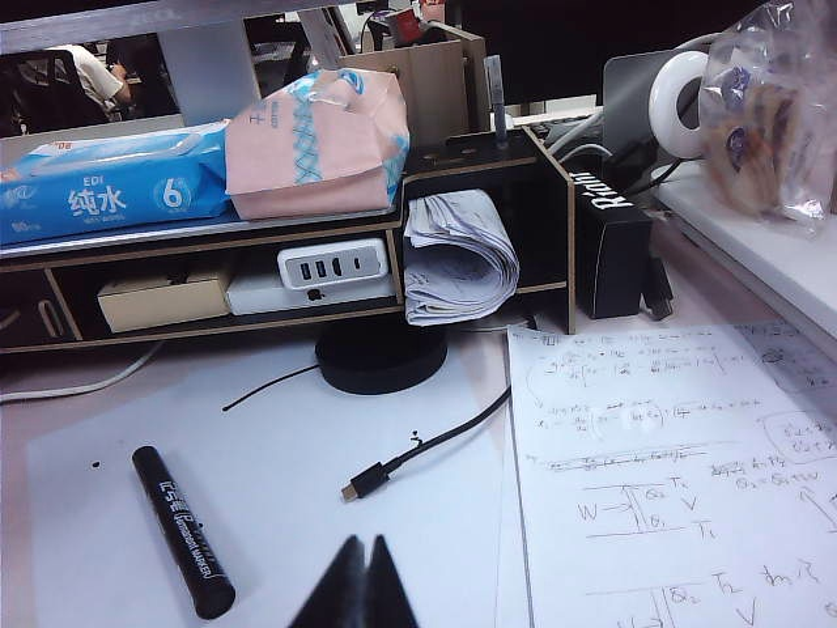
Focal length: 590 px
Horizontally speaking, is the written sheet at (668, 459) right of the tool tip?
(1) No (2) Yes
(2)
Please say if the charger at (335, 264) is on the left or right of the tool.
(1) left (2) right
(1)
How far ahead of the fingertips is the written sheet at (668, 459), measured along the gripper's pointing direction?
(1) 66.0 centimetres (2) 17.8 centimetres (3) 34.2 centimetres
(2)
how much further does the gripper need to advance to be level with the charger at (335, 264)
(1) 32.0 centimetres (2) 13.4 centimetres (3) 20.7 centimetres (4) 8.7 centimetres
(1)
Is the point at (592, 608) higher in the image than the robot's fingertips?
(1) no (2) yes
(1)
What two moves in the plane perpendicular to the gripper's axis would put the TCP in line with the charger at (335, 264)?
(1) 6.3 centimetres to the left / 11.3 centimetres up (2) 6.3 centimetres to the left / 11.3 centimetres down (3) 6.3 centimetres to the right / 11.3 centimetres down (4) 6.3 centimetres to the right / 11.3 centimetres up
(2)
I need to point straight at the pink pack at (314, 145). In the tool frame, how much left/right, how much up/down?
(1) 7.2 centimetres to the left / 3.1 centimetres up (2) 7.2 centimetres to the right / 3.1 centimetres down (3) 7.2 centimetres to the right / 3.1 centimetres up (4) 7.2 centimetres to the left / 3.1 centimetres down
(4)
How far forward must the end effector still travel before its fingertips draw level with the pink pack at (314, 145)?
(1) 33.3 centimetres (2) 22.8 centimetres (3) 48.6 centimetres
(1)
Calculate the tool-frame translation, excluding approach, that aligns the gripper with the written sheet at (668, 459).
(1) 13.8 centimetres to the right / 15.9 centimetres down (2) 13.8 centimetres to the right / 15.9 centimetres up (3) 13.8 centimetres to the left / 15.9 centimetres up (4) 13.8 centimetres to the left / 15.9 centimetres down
(1)
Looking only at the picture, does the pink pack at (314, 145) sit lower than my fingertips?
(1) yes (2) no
(2)
